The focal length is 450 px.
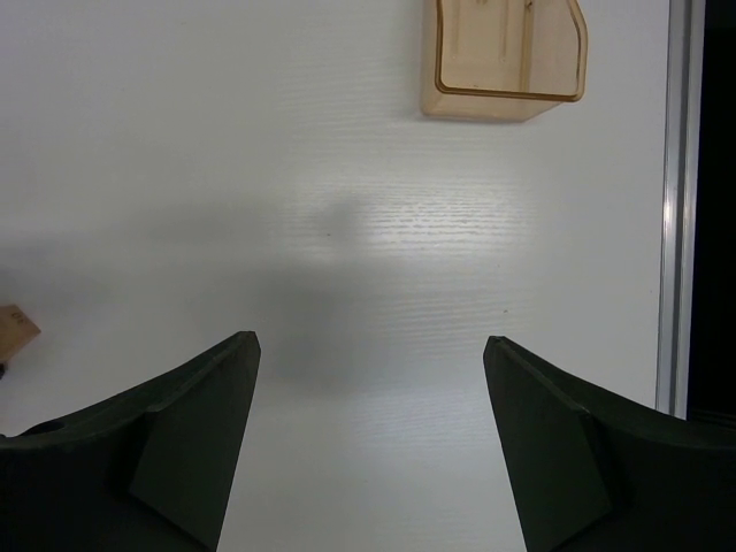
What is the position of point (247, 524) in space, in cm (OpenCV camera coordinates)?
(-9.1, 17.2, 31.7)

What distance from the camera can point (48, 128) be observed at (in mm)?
277

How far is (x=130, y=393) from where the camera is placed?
3.69 inches

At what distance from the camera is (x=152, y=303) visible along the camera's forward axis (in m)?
0.29

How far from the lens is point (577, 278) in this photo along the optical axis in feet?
1.03

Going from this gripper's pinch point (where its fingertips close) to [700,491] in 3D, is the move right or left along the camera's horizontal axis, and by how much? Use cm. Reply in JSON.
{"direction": "right", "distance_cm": 4.0}

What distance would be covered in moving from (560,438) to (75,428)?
8.7 cm

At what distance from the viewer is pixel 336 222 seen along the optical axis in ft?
0.98

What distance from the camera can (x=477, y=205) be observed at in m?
0.30

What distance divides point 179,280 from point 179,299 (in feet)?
0.04

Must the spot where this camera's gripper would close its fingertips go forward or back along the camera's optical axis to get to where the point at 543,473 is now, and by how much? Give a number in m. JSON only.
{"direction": "back", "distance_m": 0.051}

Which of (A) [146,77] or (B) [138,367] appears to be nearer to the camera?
(A) [146,77]

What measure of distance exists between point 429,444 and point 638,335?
6.68 inches

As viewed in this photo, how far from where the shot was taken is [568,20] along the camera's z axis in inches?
9.65

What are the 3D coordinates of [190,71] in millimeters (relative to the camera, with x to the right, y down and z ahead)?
(-116, -131, 280)

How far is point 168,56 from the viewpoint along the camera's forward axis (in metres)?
0.28

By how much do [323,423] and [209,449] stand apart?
0.21 metres

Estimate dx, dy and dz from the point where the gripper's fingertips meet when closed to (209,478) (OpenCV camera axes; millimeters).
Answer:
(-37, 26, -42)

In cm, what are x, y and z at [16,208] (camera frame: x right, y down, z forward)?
(-22.6, -4.6, 28.1)

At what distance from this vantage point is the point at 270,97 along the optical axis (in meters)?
0.28

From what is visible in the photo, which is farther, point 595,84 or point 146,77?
point 595,84

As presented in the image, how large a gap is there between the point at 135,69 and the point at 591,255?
12.69 inches

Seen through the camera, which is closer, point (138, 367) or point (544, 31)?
point (544, 31)

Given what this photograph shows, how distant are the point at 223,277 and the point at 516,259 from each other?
0.648 feet

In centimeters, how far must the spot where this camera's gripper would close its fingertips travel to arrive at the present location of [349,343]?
16.1
